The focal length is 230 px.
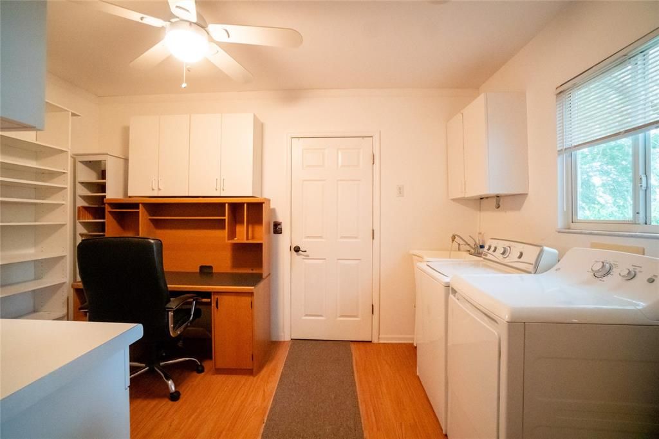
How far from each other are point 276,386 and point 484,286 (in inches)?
63.0

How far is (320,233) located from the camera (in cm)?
236

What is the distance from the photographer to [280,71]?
204 cm

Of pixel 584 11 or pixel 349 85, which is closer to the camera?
pixel 584 11

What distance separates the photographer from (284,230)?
2.37 m

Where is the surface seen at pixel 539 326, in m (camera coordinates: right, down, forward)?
(0.74, 0.38, 0.82)

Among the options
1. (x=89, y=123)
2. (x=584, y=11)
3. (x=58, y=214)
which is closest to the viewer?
(x=584, y=11)

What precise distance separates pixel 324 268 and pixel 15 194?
2.62 m

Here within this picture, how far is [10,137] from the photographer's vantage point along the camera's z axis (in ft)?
5.48

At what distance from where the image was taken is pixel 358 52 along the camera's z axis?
70.6 inches

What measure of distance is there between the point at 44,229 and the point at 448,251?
3.66 meters

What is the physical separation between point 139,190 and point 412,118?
271 cm

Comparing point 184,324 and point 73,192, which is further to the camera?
point 73,192

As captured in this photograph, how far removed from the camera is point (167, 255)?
7.59 ft

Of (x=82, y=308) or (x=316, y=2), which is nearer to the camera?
(x=316, y=2)

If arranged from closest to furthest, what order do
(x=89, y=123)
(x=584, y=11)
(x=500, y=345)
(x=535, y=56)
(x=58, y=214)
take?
(x=500, y=345) → (x=584, y=11) → (x=535, y=56) → (x=58, y=214) → (x=89, y=123)

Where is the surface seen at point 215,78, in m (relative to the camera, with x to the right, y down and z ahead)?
(-1.06, -1.32, 2.14)

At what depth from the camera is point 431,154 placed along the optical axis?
232 cm

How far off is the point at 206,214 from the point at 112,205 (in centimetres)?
87

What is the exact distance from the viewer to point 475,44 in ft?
5.57

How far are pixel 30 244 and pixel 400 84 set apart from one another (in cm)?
358

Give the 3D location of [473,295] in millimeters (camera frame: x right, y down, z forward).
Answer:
(637, 335, 1021)

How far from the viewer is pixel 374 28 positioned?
1556 millimetres
